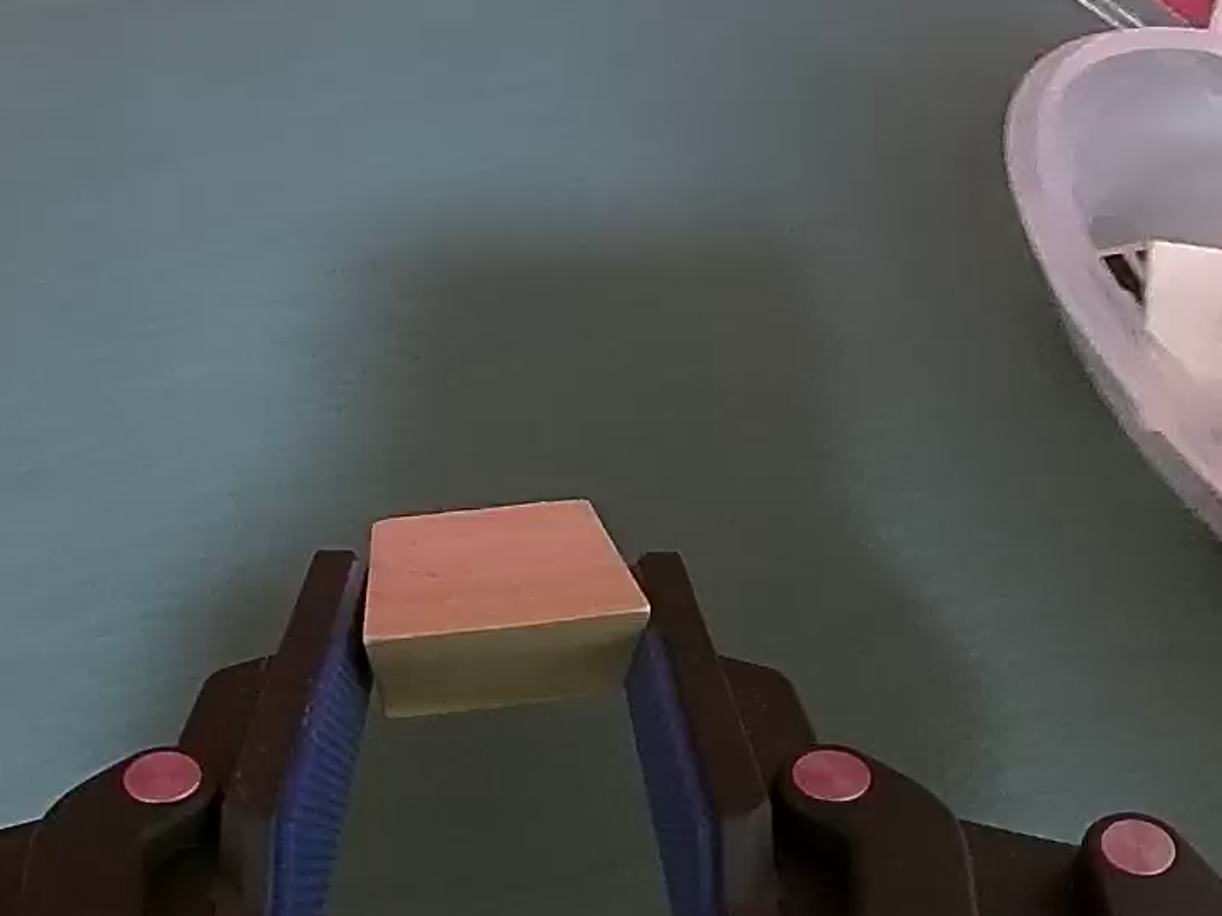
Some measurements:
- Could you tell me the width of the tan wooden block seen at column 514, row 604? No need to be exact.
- Best guess: 30 mm.
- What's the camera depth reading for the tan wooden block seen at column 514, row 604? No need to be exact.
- That's 110 mm.
